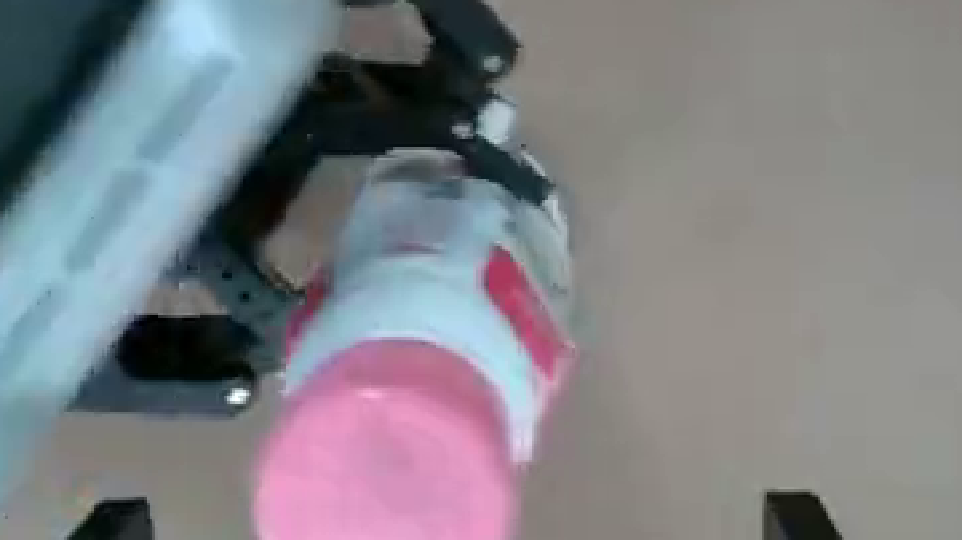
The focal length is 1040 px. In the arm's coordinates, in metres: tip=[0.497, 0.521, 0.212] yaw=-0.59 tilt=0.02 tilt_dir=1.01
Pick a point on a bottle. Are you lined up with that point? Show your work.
Bottle: at (428, 348)
Spot straight below the gripper: (467, 500)
Error right in the image: about -0.007 m
Error up in the image: about 0.021 m
Image right, in the arm's axes = (cos(yaw), sin(yaw)) = (cos(-0.59), sin(-0.59)) = (0.831, -0.556)
Image up, in the arm's axes = (-sin(yaw), cos(yaw)) = (0.556, 0.831)
Move = error right * image right + error up * image up = -0.007 * (0.831, -0.556) + 0.021 * (0.556, 0.831) = (0.006, 0.021) m
New position = tip + move = (0.497, 0.521) + (0.006, 0.021) = (0.503, 0.542) m
Length of the move = sqrt(0.006^2 + 0.021^2) = 0.022 m
Lined up (within 0.02 m)? 0.022 >= 0.02, so no
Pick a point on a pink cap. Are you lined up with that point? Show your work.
Pink cap: at (388, 474)
Spot straight below the gripper: (467, 500)
Error right in the image: about -0.011 m
Error up in the image: about 0.006 m
Image right, in the arm's axes = (cos(yaw), sin(yaw)) = (cos(-0.59), sin(-0.59)) = (0.831, -0.556)
Image up, in the arm's axes = (-sin(yaw), cos(yaw)) = (0.556, 0.831)
Move = error right * image right + error up * image up = -0.011 * (0.831, -0.556) + 0.006 * (0.556, 0.831) = (-0.006, 0.011) m
New position = tip + move = (0.497, 0.521) + (-0.006, 0.011) = (0.491, 0.532) m
Length of the move = sqrt((-0.006)^2 + 0.011^2) = 0.013 m
Lined up (within 0.02 m)? 0.013 < 0.02, so yes
